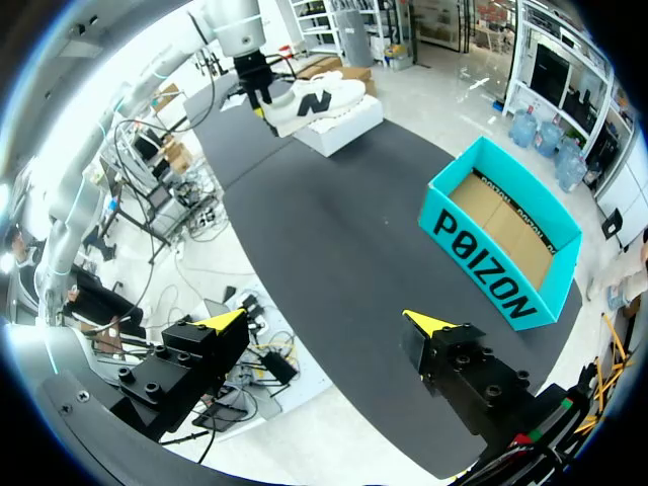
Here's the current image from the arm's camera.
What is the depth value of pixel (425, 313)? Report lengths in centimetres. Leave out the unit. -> 42.5
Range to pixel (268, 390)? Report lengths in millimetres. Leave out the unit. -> 928
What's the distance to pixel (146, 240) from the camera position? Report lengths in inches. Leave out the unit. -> 78.2
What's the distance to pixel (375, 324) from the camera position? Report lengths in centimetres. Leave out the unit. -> 44.3
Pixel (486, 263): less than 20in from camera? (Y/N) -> Y.
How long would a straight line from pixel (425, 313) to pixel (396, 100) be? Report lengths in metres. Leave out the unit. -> 2.504
